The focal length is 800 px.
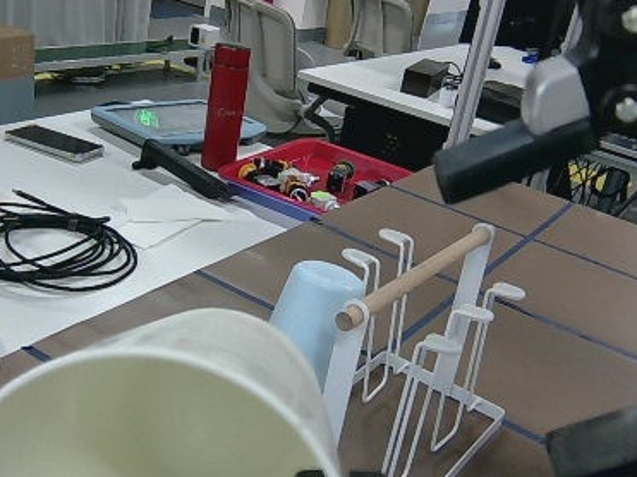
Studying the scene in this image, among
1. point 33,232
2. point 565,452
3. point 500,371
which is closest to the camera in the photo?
point 565,452

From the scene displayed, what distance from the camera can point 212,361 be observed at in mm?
147

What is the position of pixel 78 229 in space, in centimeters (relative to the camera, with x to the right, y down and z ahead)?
(-33.5, -1.3, 109.9)

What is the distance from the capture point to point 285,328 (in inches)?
23.36

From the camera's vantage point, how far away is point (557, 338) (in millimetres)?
919

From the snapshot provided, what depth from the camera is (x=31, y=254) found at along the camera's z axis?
40.24 inches

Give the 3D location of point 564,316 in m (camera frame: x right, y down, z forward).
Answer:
(0.296, 0.094, 0.973)

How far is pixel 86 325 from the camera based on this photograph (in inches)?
30.06

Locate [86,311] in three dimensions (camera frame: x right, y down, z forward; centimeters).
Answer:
(-27.3, 8.6, 93.0)

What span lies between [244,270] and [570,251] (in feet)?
1.68

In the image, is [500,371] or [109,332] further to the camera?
[500,371]

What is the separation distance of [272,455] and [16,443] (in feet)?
0.21

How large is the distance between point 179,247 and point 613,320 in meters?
0.58

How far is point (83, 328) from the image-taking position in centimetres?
75.6

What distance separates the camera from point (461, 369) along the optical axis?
794mm

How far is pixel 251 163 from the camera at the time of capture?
4.519ft

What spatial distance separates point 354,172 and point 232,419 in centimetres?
128.3

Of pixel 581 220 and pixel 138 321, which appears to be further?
pixel 581 220

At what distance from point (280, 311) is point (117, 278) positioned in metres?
0.46

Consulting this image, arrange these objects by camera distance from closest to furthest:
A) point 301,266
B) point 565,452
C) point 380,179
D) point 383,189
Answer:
point 565,452 < point 301,266 < point 383,189 < point 380,179

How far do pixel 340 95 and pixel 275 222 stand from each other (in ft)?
3.49

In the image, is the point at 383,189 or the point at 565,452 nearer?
the point at 565,452

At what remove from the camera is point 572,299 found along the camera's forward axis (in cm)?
102.4
